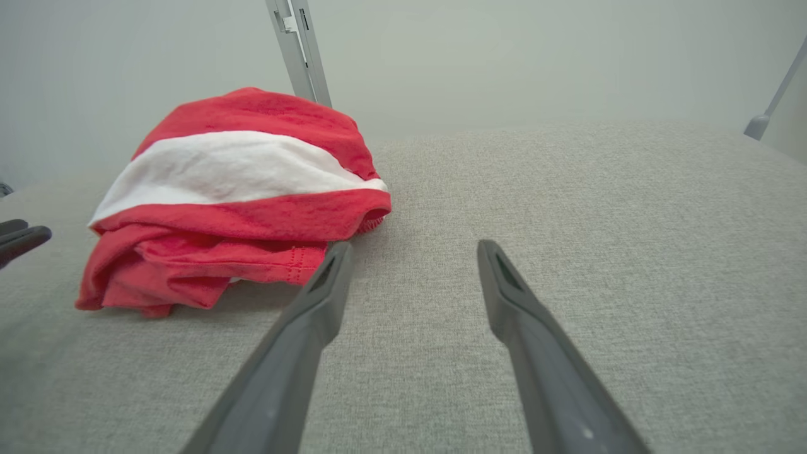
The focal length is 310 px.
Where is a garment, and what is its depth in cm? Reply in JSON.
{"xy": [232, 189], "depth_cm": 16.4}
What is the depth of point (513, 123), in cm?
67.6
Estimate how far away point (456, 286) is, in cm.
19.1
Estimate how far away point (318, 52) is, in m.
0.607
